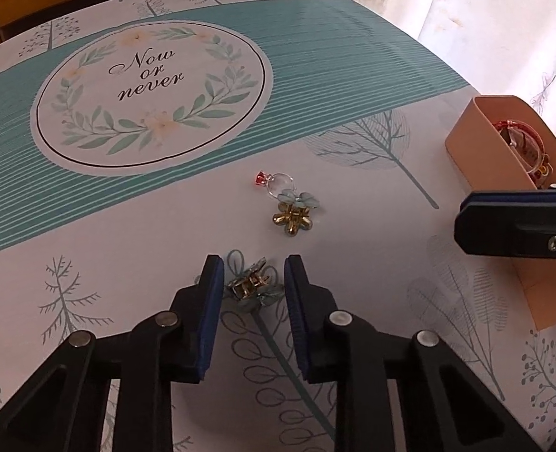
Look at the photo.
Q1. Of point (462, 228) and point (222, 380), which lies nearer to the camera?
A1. point (462, 228)

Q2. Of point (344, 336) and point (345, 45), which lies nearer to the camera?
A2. point (344, 336)

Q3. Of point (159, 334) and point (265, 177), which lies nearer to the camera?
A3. point (159, 334)

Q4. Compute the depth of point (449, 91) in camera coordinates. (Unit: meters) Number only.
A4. 0.253

